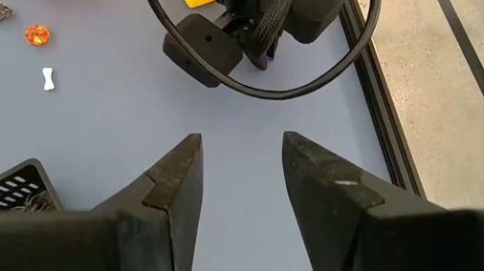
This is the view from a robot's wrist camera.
If this photo were printed and then turned round through a half circle, which side would the white bone be on, right or left?
Answer: right
Which side should I shove the white bone from, right or left, so it slides out of the frame across the more distant side edge?
Answer: left
